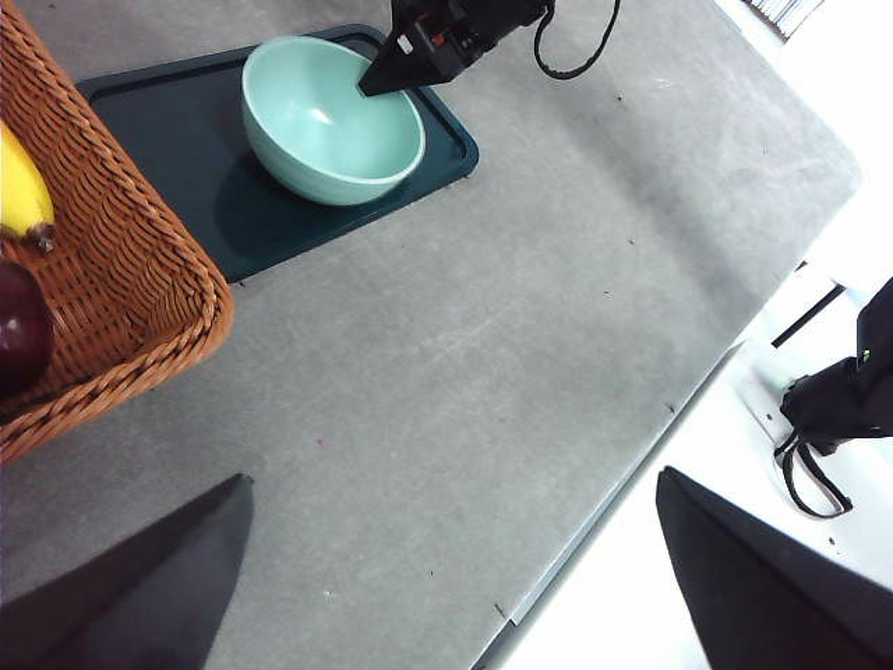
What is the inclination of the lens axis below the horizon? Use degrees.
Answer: 52
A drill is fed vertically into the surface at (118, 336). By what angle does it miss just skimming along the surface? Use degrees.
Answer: 87
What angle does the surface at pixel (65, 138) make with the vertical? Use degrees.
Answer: 26
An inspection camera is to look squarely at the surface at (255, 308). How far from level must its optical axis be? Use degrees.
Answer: 90
